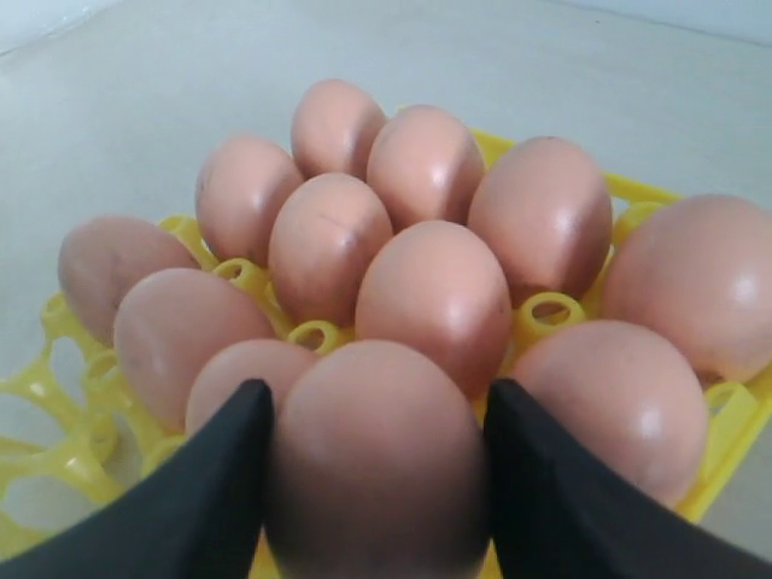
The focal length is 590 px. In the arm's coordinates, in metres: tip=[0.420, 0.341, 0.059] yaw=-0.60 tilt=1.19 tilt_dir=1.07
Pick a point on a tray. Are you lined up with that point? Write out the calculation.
Tray: at (549, 316)
Where the gripper would land if lowered straight down: (381, 422)
Offset right in the image ≈ 0.042 m
Offset up in the image ≈ 0.047 m
Image right, in the arm's axes = (cos(yaw), sin(yaw)) = (cos(-0.60), sin(-0.60)) = (0.825, -0.565)
Image up, in the arm's axes = (-sin(yaw), cos(yaw)) = (0.565, 0.825)
Move = offset right × image right + offset up × image up = 0.042 × (0.825, -0.565) + 0.047 × (0.565, 0.825) = (0.061, 0.015) m
New position = tip + move = (0.420, 0.341) + (0.061, 0.015) = (0.481, 0.356) m
Distance to move = √(0.061² + 0.015²) = 0.063 m
Lined up (within 0.02 m)? 0.063 ≥ 0.02, so no
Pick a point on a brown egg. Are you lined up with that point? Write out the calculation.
Brown egg: at (376, 458)
Where the gripper would land if lowered straight down: (381, 422)
Offset right in the image ≈ 0.004 m
Offset up in the image ≈ -0.020 m
Image right, in the arm's axes = (cos(yaw), sin(yaw)) = (cos(-0.60), sin(-0.60)) = (0.825, -0.565)
Image up, in the arm's axes = (-sin(yaw), cos(yaw)) = (0.565, 0.825)
Move = offset right × image right + offset up × image up = 0.004 × (0.825, -0.565) + (-0.020) × (0.565, 0.825) = (-0.008, -0.019) m
New position = tip + move = (0.420, 0.341) + (-0.008, -0.019) = (0.412, 0.322) m
Distance to move = √((-0.008)² + (-0.019)²) = 0.021 m
Lined up (within 0.02 m)? 0.021 ≥ 0.02, so no
